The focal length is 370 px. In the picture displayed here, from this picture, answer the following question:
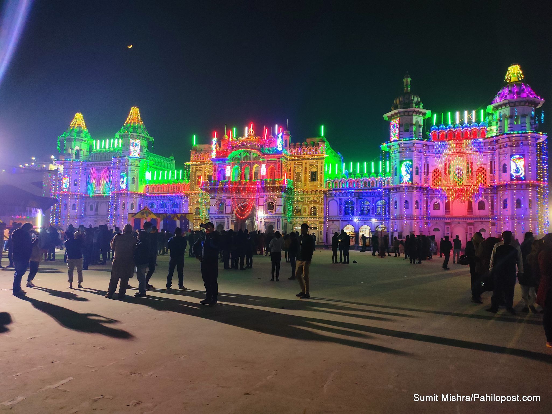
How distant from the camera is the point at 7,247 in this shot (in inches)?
766

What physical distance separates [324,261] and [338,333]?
613 inches

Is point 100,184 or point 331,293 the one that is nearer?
point 331,293

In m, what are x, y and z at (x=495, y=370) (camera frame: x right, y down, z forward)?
(2.69, 2.01, 4.58)

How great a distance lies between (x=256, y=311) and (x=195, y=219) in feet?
145

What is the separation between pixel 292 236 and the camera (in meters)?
13.8

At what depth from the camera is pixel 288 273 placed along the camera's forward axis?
49.3 ft

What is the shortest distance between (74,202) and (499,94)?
5499cm

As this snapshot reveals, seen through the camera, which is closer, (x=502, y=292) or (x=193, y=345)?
(x=193, y=345)

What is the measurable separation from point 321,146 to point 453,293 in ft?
121

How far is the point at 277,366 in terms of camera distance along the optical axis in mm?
4633

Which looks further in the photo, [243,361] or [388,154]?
[388,154]

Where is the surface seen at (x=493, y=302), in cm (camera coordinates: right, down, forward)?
(473, 208, 812)

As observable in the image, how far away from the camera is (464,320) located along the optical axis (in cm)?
726

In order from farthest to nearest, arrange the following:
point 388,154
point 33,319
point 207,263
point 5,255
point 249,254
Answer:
1. point 388,154
2. point 5,255
3. point 249,254
4. point 207,263
5. point 33,319

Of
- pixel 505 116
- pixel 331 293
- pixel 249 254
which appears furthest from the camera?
pixel 505 116

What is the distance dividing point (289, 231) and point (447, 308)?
123 ft

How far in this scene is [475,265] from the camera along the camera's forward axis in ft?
33.0

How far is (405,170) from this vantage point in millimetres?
39444

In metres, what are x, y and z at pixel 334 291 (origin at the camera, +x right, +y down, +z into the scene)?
(1.63, 2.39, 10.50)

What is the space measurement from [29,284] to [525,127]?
4047 cm

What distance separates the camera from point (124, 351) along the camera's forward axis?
512 centimetres

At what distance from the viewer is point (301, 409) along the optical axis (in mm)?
3570
